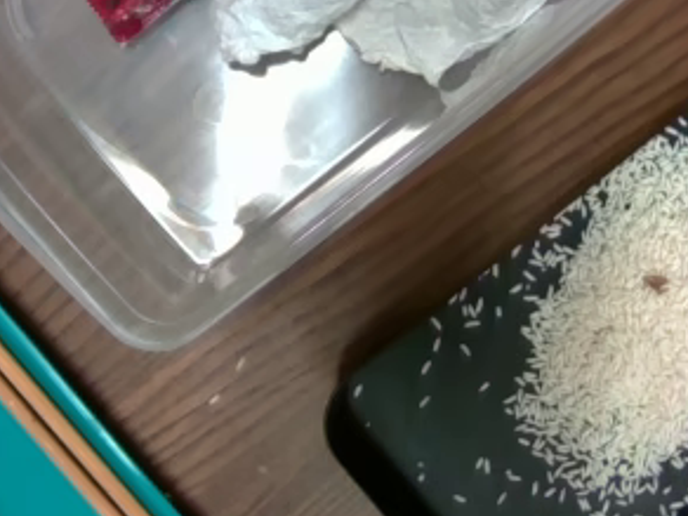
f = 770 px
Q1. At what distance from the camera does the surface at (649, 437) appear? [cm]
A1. Looks like 35.4 centimeters.

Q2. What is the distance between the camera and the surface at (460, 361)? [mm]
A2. That's 348 millimeters.

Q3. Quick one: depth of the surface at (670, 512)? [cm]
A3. Somewhere near 35.9 centimeters.

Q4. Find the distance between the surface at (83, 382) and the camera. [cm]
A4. It's about 34.6 centimeters away.

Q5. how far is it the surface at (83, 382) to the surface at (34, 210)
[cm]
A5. About 12.9 centimeters.

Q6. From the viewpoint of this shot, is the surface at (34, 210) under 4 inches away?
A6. No

